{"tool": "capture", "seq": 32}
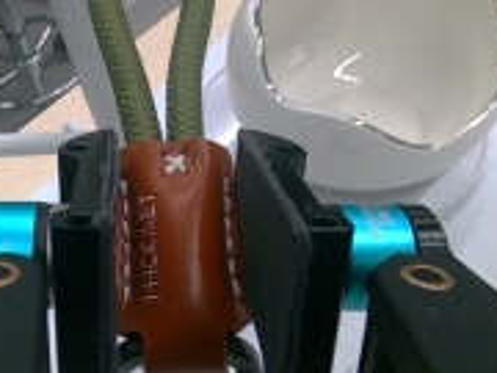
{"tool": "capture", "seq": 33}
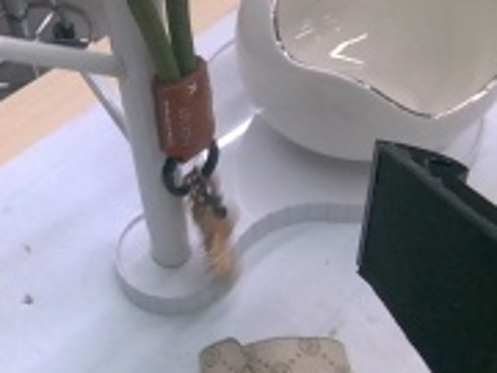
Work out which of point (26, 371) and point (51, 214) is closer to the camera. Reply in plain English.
The closer one is point (26, 371).
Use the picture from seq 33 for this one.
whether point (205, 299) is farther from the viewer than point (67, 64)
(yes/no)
yes
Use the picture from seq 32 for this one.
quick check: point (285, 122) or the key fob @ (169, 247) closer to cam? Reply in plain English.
I'd say the key fob @ (169, 247).
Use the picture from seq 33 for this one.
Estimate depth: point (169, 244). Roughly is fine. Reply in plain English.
Point (169, 244) sits about 28 cm away.
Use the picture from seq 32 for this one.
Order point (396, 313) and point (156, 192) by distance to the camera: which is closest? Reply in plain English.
Looks like point (396, 313).
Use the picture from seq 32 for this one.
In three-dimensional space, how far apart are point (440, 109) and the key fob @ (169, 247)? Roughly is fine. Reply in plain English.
I'd say 26 cm.
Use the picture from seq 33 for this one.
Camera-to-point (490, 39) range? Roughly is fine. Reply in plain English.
About 33 cm.
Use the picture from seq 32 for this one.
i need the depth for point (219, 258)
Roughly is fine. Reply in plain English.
Around 11 cm.
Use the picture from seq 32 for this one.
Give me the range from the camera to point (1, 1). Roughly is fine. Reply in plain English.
It's roughly 113 cm from the lens.
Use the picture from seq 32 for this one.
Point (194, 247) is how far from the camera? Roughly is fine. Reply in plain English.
I'd estimate 11 cm.
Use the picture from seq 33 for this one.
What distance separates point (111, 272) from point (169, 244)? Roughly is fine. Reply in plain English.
My estimate is 4 cm.
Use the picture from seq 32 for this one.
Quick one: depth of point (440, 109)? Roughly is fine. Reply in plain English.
About 33 cm from the camera.
